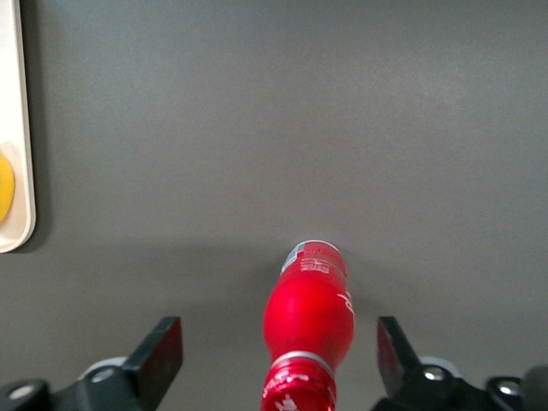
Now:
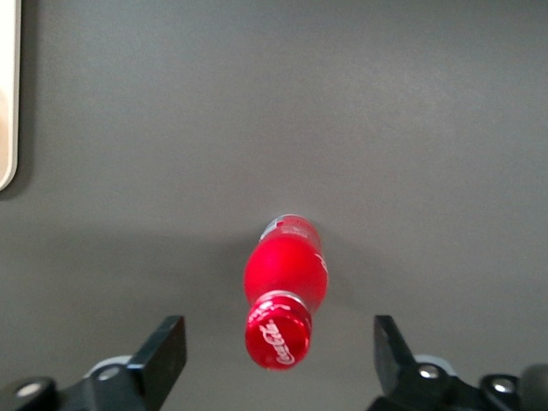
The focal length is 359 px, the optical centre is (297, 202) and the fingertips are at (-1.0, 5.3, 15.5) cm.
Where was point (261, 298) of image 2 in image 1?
[278, 362]
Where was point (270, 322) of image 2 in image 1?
[286, 397]
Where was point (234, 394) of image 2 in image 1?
out of view
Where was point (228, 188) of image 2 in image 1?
[243, 218]
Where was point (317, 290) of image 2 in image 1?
[341, 340]
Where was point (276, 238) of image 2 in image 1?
[295, 277]
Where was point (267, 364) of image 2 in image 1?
out of view
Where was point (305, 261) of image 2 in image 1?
[326, 307]
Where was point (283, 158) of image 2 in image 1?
[298, 181]
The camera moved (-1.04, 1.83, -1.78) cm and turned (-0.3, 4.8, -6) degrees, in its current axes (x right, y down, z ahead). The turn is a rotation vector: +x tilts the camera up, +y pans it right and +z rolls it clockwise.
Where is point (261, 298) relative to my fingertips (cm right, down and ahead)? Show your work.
In image 1: (278, 362)
Lens distortion: small
Without the rotation = (278, 362) rotated by (0.3, -4.8, 6) degrees = (231, 357)
Parallax in y = 357 - 298 = 59 px
Pixels from centre = 357 - 202 = 155 px
Depth = (focal length * move down - pixels from centre * move ahead) / parallax = (359 * 1.83 - 155 * (-1.78)) / 59 = (656.97 - (-275.9)) / 59 = 932.87 / 59 = 15.8 cm
Right of the camera = (x - centre x) * depth / focal length = (261 - 297) * 15.8 / 359 = -1.6 cm
Down from the camera = (y - centre y) * depth / focal length = (298 - 202) * 15.8 / 359 = 4.2 cm
From the fingertips = (right, down, depth) - fingertips = (-1.6, 4.2, 15.8) - (-1.0, 5.3, 15.5) = (-0.6, -1.1, 0.3) cm
Is that point where the fingertips would close? maybe
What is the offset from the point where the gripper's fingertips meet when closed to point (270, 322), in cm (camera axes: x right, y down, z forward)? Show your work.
In image 1: (286, 397)
Lens distortion: small
Without the rotation = (286, 397) rotated by (0.3, -4.8, 6) degrees = (235, 392)
Parallax in y = 392 - 322 = 70 px
Pixels from centre = 392 - 202 = 190 px
Depth = (focal length * move down - pixels from centre * move ahead) / parallax = (359 * 1.83 - 190 * (-1.78)) / 70 = (656.97 - (-338.2)) / 70 = 995.17 / 70 = 14.2 cm
Right of the camera = (x - centre x) * depth / focal length = (270 - 297) * 14.2 / 359 = -1.1 cm
Down from the camera = (y - centre y) * depth / focal length = (322 - 202) * 14.2 / 359 = 4.7 cm
From the fingertips = (right, down, depth) - fingertips = (-1.1, 4.7, 14.2) - (-1.0, 5.3, 15.5) = (-0.1, -0.6, -1.3) cm
Is that point where the fingertips would close? yes
